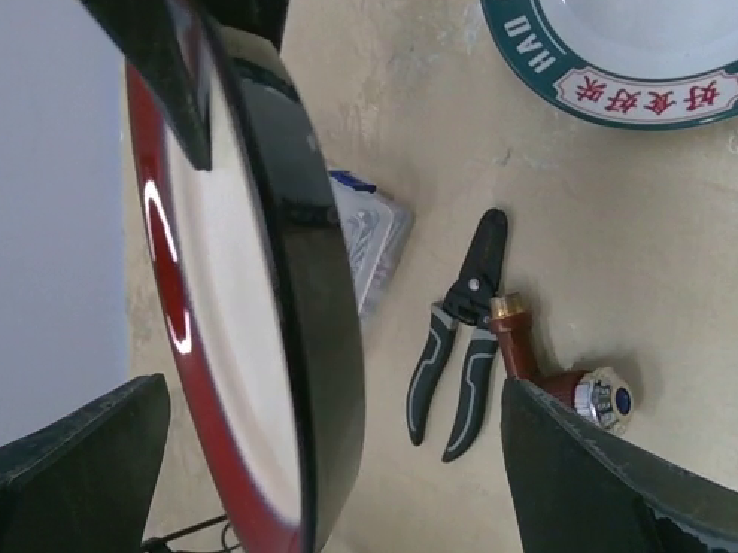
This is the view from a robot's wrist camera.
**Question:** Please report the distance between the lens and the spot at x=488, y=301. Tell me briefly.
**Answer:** It's 41.1 centimetres away.

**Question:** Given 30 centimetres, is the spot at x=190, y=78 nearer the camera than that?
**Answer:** yes

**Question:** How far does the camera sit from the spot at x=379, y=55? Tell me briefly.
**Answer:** Close to 45.7 centimetres.

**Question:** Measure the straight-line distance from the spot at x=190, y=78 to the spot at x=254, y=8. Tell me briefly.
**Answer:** Somewhere around 2.7 centimetres.

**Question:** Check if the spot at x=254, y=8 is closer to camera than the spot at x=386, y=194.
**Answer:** yes

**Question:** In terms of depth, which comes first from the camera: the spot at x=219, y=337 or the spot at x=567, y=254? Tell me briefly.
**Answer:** Closer: the spot at x=219, y=337

